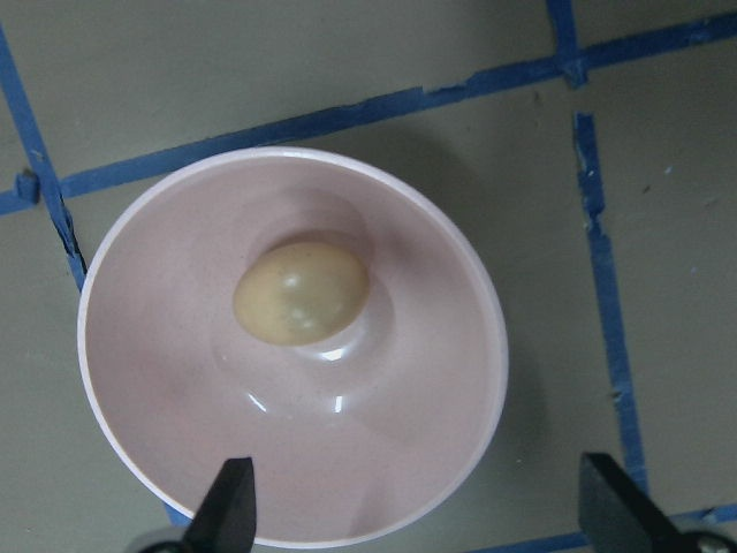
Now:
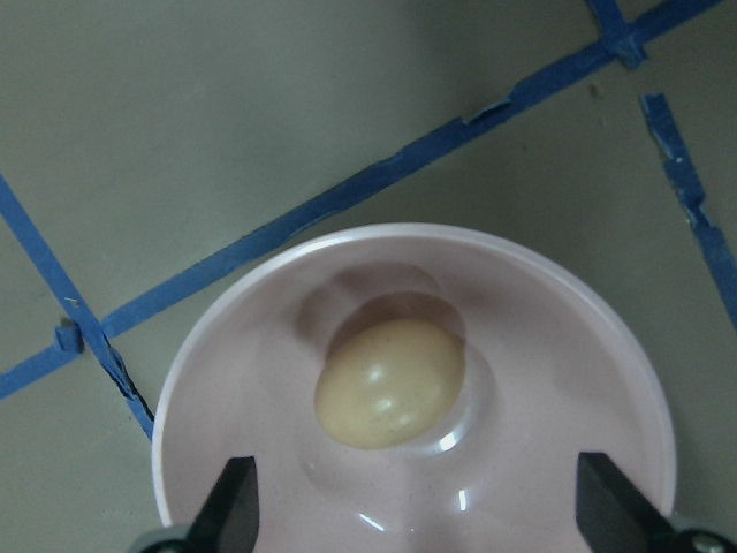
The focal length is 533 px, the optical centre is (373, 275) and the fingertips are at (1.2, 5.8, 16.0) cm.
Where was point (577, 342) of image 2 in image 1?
[461, 302]
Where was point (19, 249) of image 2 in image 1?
out of view
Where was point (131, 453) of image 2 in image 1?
[63, 305]
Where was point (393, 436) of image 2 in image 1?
[293, 336]
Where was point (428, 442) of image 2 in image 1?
[322, 350]
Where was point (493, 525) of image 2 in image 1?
[360, 429]
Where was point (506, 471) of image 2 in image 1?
[381, 388]
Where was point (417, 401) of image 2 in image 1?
[320, 313]
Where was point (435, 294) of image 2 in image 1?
[360, 229]
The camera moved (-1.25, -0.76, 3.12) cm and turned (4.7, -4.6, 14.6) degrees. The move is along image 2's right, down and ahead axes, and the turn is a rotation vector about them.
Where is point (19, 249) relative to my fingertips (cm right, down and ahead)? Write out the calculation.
Same point in image 1: out of view, so can't triangulate
Depth ≈ 21.7 cm
Right of the camera = (x − centre x) × depth ÷ focal length = (19 − 373) × 21.7 ÷ 533 = -14.4 cm
Down from the camera = (y − centre y) × depth ÷ focal length = (249 − 275) × 21.7 ÷ 533 = -1.1 cm
From the fingertips = (right, down, depth) − fingertips = (-14.4, -1.1, 21.7) − (1.2, 5.8, 16.0) = (-15.6, -6.9, 5.7) cm
If I closed now, would that point be between the fingertips? no
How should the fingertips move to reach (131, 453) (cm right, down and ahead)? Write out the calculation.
Same point in image 1: (63, 305)
Lens distortion: small
With the camera's turn undone = (63, 305) rotated by (-4.7, 4.6, -14.6) degrees = (136, 417)
Shift in y = 417 − 453 = -36 px
Pixels from centre = 417 − 275 = 142 px
Depth = (focal length × move down − pixels from centre × move ahead) ÷ shift = (533 × (-0.76) − 142 × 3.12) ÷ (-36) = (-405.08 − 443.04) ÷ (-36) = -848.12 ÷ (-36) = 23.6 cm
Right of the camera = (x − centre x) × depth ÷ focal length = (131 − 373) × 23.6 ÷ 533 = -10.7 cm
Down from the camera = (y − centre y) × depth ÷ focal length = (453 − 275) × 23.6 ÷ 533 = 7.9 cm
From the fingertips = (right, down, depth) − fingertips = (-10.7, 7.9, 23.6) − (1.2, 5.8, 16.0) = (-11.9, 2.1, 7.6) cm
If I closed now, would that point be between the fingertips? no
